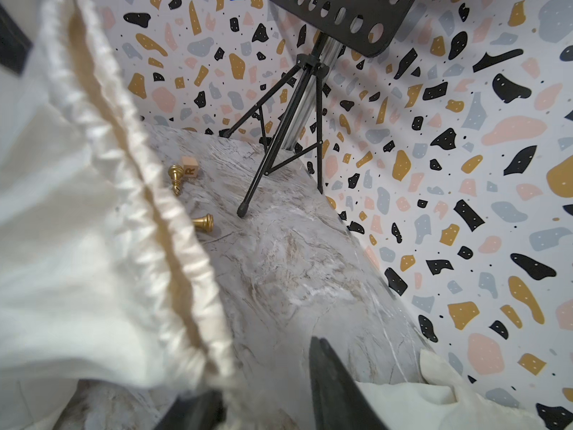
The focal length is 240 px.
(1) Where along the depth axis is the point at (x=396, y=204), counting from the camera? Reply in plain English.
Solution: It's about 55.8cm away.
(2) Where along the depth axis is the point at (x=422, y=333), counting from the camera? Reply in plain English.
Solution: It's about 50.4cm away.
(3) Where along the depth axis is the point at (x=451, y=94), counting from the camera? Reply in plain English.
Solution: It's about 48.0cm away.
(4) Where along the depth axis is the point at (x=242, y=105), counting from the camera? Reply in plain English.
Solution: It's about 70.5cm away.
